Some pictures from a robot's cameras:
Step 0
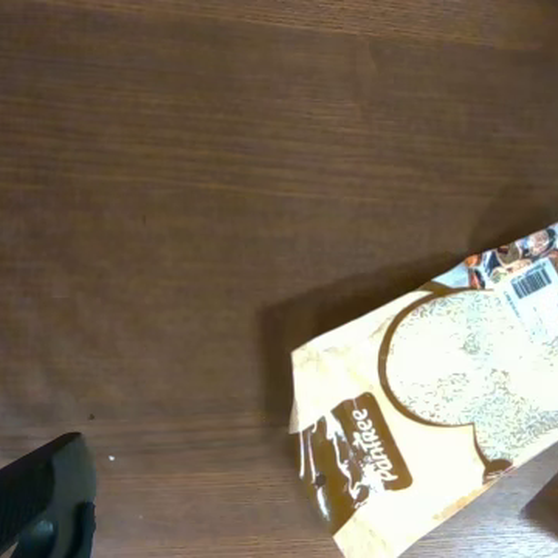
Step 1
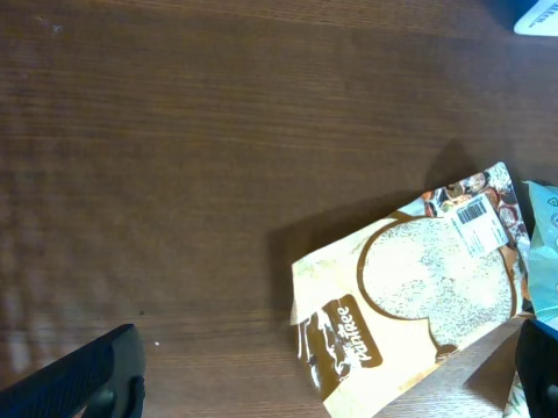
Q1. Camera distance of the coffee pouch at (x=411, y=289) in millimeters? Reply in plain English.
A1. Close to 325 mm.

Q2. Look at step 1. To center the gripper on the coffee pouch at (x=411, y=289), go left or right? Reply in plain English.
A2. Right, I think.

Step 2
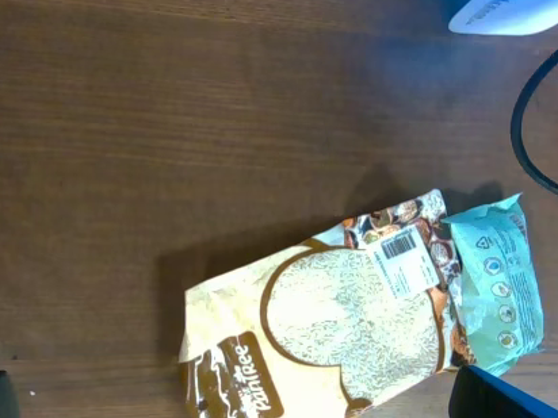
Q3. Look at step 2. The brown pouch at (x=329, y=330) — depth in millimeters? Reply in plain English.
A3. It's 327 mm away.

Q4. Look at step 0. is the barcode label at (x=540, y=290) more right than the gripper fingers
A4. Yes.

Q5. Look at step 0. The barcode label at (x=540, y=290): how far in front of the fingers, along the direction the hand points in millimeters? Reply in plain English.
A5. 225 mm forward.

